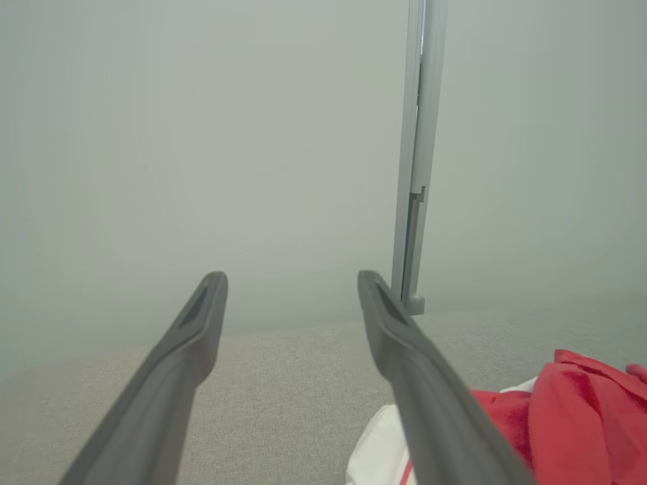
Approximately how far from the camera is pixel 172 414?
62mm

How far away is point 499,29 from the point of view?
666 mm

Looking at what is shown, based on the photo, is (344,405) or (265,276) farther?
(265,276)

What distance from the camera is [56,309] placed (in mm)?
624

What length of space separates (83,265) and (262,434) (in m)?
0.55

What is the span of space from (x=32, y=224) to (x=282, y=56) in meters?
0.56

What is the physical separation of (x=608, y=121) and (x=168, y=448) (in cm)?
103.4

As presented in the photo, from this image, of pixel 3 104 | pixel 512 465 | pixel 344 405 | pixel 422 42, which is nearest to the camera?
pixel 512 465

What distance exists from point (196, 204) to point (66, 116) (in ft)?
0.86

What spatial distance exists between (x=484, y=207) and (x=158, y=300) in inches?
29.70

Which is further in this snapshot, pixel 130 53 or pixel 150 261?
pixel 150 261

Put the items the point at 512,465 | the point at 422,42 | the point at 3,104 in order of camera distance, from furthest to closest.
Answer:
the point at 422,42 → the point at 3,104 → the point at 512,465

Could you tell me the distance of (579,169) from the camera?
2.641 feet

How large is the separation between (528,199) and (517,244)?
11.2cm

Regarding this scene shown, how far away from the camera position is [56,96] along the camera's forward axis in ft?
1.71

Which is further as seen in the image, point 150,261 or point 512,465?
point 150,261

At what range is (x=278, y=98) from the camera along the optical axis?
614 millimetres

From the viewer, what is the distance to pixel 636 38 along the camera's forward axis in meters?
0.73

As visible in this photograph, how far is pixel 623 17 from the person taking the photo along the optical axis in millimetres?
707

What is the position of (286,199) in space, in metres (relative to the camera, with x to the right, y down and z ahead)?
(-0.077, -0.087, 0.674)

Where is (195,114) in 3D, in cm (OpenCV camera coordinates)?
(-23.2, -23.2, 58.7)

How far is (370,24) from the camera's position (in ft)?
2.01

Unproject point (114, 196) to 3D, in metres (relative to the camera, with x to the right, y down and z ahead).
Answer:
(-0.393, -0.088, 0.591)
